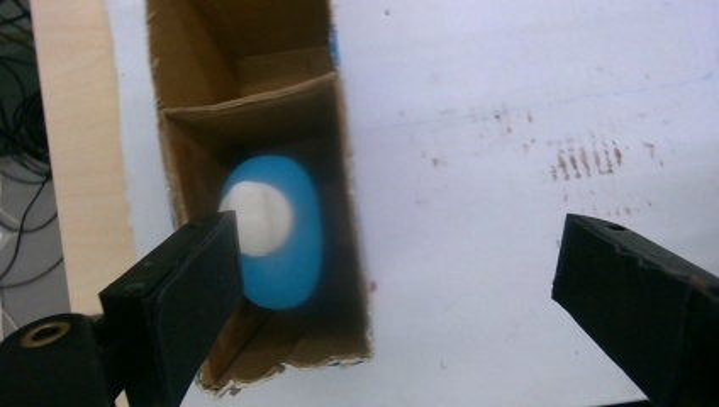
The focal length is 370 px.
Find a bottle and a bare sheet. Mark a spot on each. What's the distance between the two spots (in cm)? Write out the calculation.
Bottle: pixel (294, 255), depth ≈ 18.2 cm
Bare sheet: pixel (507, 68), depth ≈ 36.3 cm
Gap in the image plane ≈ 24.0 cm
Depth gap = 36.3 − 18.2 = 18.1 cm
Straight-line distance = √(gap in the image plane² + depth gap²) = √(24.0² + 18.1²) = 30.1 cm
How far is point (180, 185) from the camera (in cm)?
20.1
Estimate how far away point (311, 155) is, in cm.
35.4
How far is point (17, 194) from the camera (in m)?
1.038
